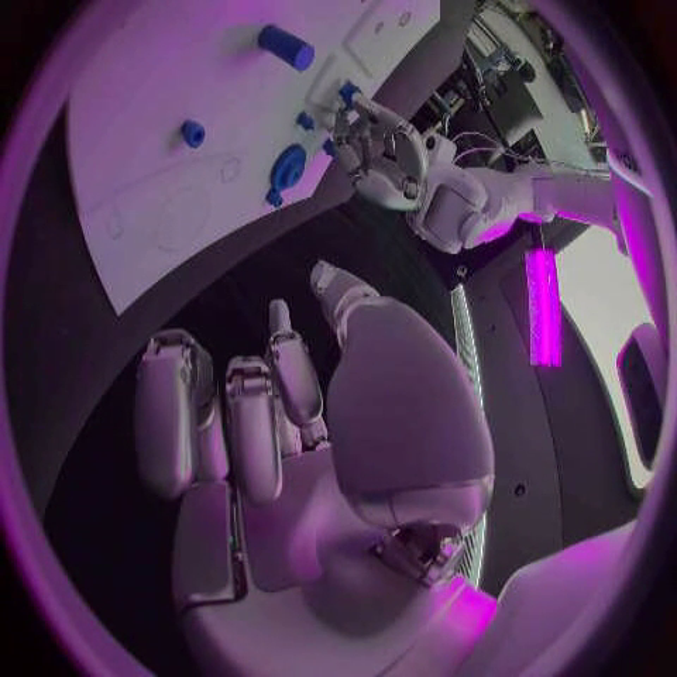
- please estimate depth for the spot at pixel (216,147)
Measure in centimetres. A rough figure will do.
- 12 cm
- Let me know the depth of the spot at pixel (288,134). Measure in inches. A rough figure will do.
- 7 in
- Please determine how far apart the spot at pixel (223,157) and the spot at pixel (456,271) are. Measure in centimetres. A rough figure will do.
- 299 cm
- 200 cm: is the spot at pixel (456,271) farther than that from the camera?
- Yes
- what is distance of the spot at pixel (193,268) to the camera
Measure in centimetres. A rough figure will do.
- 22 cm
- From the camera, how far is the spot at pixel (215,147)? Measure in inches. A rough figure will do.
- 4 in
